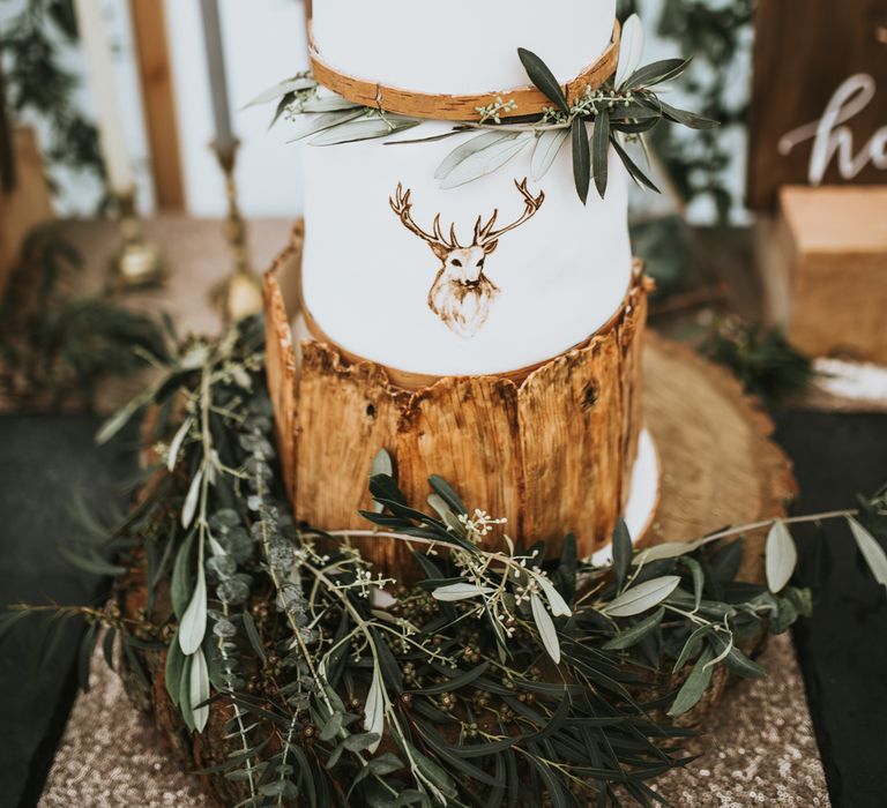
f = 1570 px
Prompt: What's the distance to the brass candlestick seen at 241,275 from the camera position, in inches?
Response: It's 62.1 inches away.

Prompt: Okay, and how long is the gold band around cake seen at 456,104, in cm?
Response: Best guess, 17.8 centimetres.

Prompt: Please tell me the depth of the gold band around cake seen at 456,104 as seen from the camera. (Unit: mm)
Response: Estimated at 940 millimetres.

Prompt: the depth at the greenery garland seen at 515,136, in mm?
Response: Looks like 947 millimetres.

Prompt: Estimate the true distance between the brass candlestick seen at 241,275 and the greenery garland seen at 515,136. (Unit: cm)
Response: Roughly 67.8 centimetres in a straight line.

